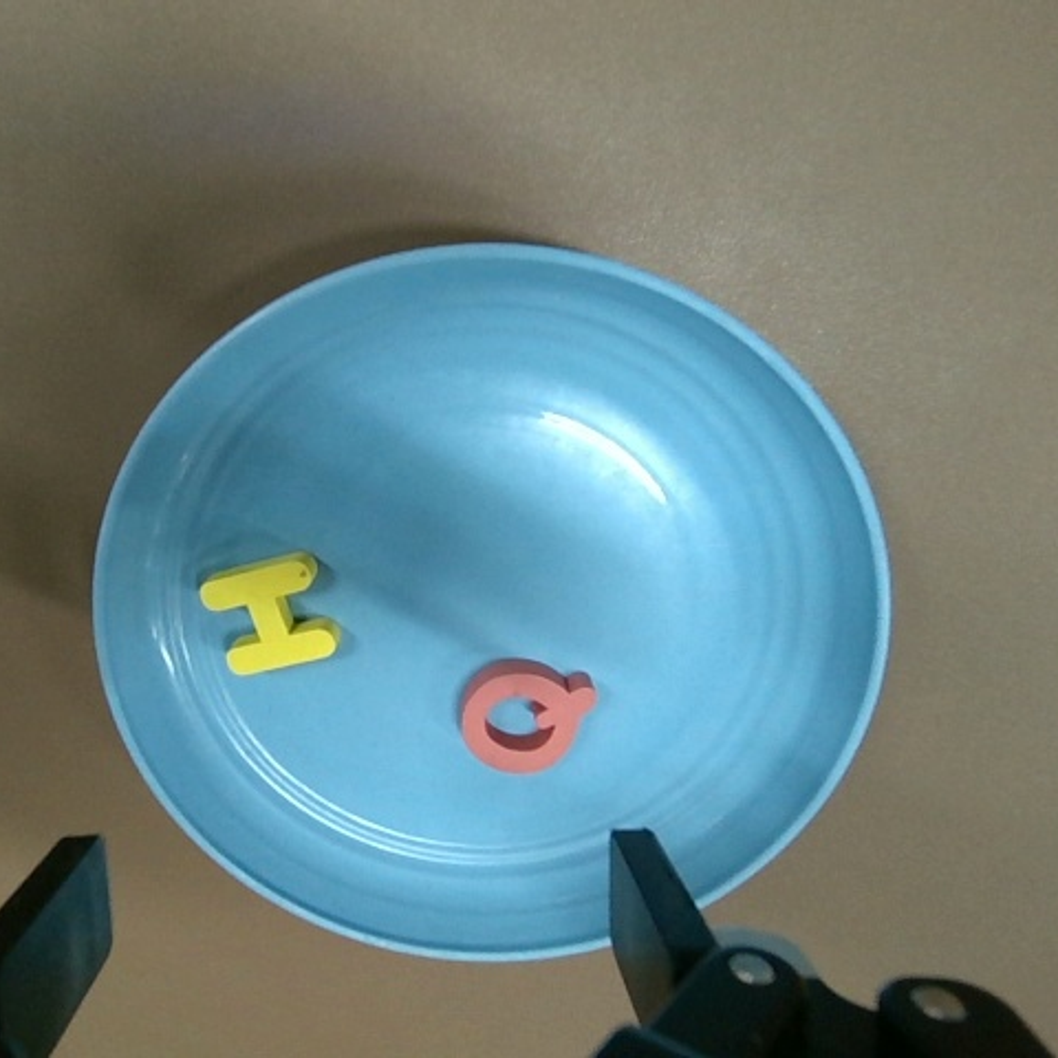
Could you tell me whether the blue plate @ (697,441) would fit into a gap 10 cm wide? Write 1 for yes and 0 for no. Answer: 0
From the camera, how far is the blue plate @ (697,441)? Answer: 21.1 cm
